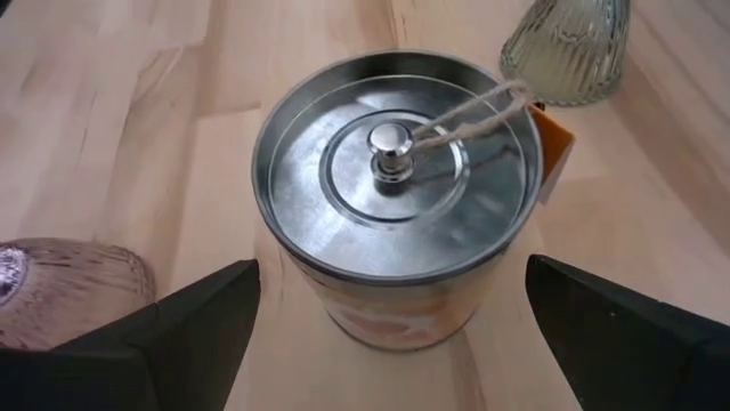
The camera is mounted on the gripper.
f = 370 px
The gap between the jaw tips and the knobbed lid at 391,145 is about 38 mm.
